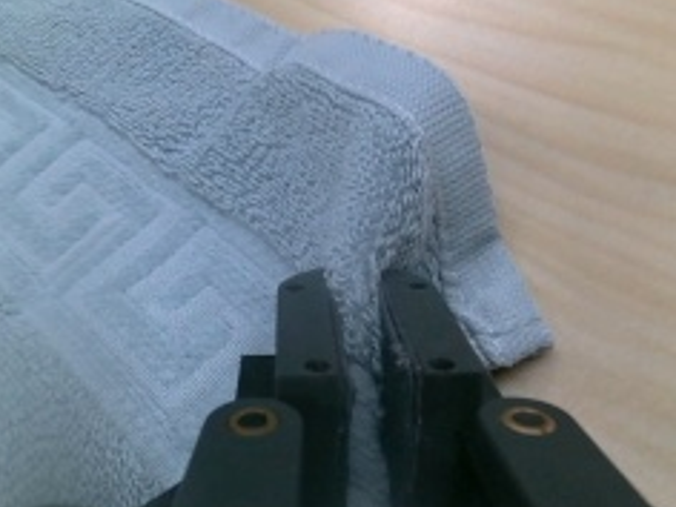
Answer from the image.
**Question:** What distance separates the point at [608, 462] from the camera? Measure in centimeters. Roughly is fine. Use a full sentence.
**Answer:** Measured from the camera, the point at [608, 462] is 6cm away.

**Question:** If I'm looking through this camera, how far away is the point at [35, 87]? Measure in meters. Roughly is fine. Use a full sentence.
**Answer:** The z-distance from the camera to the point at [35, 87] is 0.18m.

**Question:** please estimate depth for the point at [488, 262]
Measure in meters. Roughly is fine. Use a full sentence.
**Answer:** Seen from the camera, the point at [488, 262] lies at a depth of 0.11m.

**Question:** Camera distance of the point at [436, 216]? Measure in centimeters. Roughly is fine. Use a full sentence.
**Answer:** The point at [436, 216] lies at roughly 11cm from the camera.

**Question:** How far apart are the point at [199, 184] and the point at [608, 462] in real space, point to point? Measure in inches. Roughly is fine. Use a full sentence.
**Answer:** As the crow flies, the point at [199, 184] to the point at [608, 462] is 4in.

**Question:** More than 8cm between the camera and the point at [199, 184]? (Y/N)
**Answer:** Y.

